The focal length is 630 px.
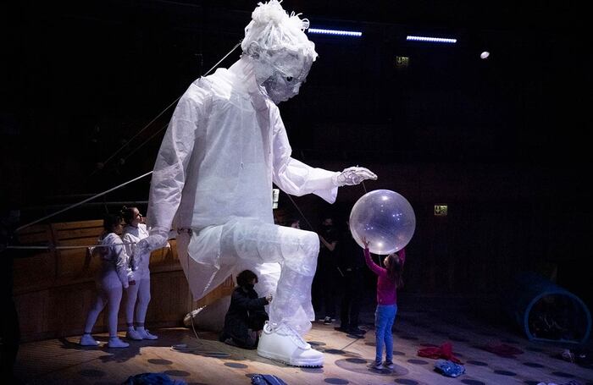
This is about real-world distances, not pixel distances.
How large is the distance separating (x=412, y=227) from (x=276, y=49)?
5.64 feet

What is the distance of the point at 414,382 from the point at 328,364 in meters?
0.69

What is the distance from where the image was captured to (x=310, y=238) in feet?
14.3

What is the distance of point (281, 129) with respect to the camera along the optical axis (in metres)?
4.93

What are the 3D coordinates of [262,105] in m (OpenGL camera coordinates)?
(-0.25, 0.64, -4.60)

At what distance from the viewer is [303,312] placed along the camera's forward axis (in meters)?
4.50

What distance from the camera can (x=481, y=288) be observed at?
10289mm

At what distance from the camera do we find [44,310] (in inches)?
203

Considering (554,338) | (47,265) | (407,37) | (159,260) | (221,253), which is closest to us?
(221,253)

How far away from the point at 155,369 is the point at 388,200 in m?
2.09

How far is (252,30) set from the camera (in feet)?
14.4

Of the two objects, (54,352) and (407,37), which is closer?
(54,352)

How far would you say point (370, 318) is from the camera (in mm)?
7836

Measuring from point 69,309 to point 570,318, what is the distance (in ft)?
18.3

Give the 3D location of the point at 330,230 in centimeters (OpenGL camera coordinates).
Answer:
(41, -46, -749)

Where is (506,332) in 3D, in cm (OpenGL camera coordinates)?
(252, -169, -753)

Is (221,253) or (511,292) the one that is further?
(511,292)

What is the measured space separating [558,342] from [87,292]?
17.0 feet

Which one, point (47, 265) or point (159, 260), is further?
point (159, 260)

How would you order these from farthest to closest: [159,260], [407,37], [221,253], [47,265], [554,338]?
1. [407,37]
2. [554,338]
3. [159,260]
4. [47,265]
5. [221,253]

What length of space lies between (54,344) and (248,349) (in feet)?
5.08

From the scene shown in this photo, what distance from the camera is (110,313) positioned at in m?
5.06

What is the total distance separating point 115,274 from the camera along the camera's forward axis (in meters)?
5.08
